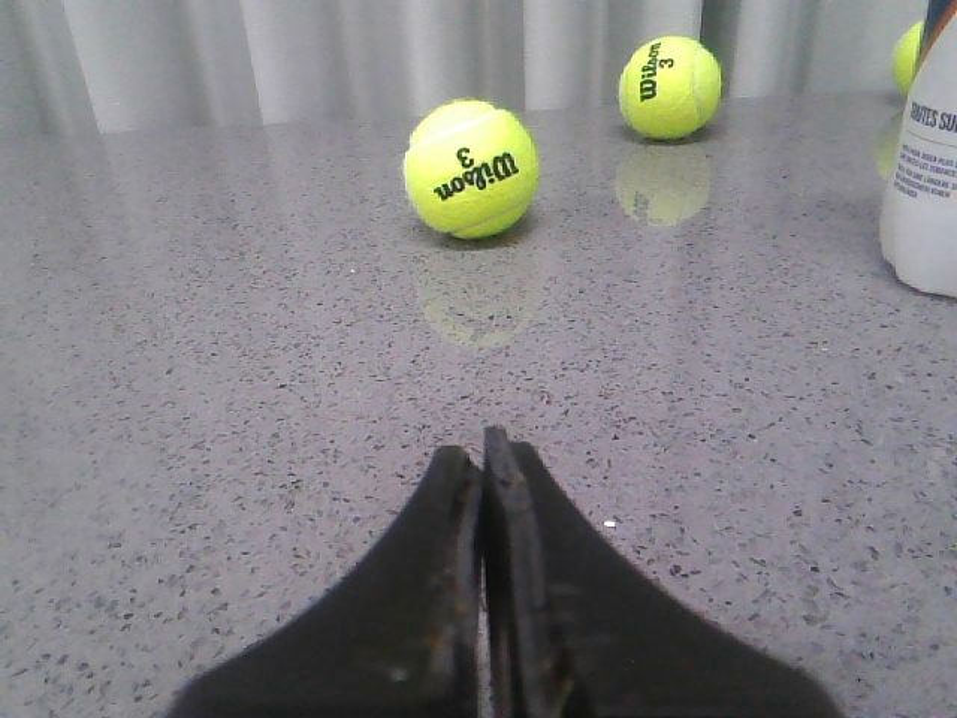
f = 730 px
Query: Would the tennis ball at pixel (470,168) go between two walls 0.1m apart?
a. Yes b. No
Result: a
